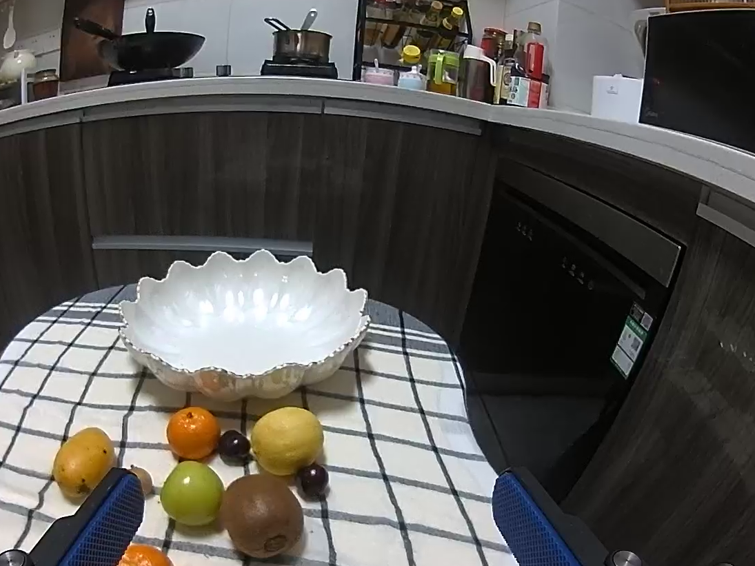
If you stuck a marker halfway between the dishwasher and the green apple, which side of the marker would the dishwasher be on, right or left?
right
If a spotlight sweeping sideways lit the dishwasher first and then the yellow mango, which way was it moving, right or left?
left
If a fog effect that thickens with distance were added to this image, which of the kiwi or the wok would stay more clearly visible?
the kiwi
Pushing the green apple from its right side in the image, would it travel toward the middle or the edge of the photo?
the edge
Swiping on a touchscreen showing this image from the lemon straight over to the wok, would the swipe go left or right?
left
If a waterline drawn on the image rose steadily from its bottom edge, which of the yellow mango or the wok would it reach first?
the yellow mango
